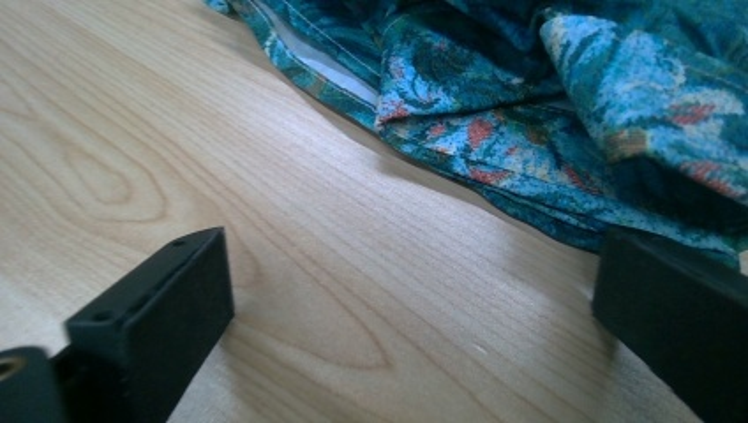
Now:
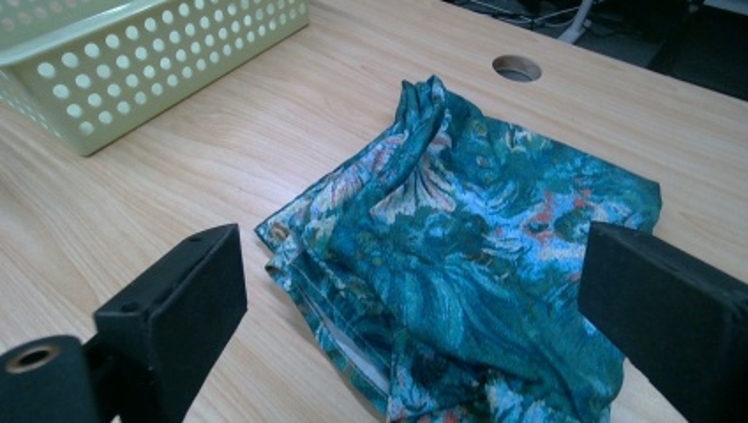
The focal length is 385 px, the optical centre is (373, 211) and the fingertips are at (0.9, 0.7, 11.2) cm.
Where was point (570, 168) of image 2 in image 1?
out of view
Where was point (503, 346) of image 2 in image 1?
out of view
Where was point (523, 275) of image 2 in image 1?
out of view
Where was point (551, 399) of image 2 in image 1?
[665, 29]
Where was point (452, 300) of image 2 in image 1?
out of view
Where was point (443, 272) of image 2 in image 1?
out of view
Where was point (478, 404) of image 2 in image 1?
[524, 109]
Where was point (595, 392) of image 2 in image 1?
[741, 28]
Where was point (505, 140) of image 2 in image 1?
out of view
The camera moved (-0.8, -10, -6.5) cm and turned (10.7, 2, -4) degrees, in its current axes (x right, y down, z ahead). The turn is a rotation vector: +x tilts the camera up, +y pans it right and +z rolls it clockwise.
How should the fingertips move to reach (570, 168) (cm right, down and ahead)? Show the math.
Same point in image 1: out of view, so can't triangulate
Depth ≈ 27.1 cm
Right of the camera ≈ 14.0 cm
Down from the camera ≈ -3.1 cm
Offset = (right, down, depth) - fingertips = (14.0, -3.1, 27.1) - (0.9, 0.7, 11.2) = (13.1, -3.8, 15.9) cm
Between the fingers? no
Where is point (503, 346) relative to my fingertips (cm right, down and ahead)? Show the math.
Same point in image 1: out of view, so can't triangulate
Depth ≈ 17.4 cm
Right of the camera = (x - centre x) · depth / focal length = (503 - 373) · 17.4 / 385 = 5.9 cm
Down from the camera = (y - centre y) · depth / focal length = (346 - 211) · 17.4 / 385 = 6.1 cm
Offset = (right, down, depth) - fingertips = (5.9, 6.1, 17.4) - (0.9, 0.7, 11.2) = (5.0, 5.4, 6.2) cm
Between the fingers? no
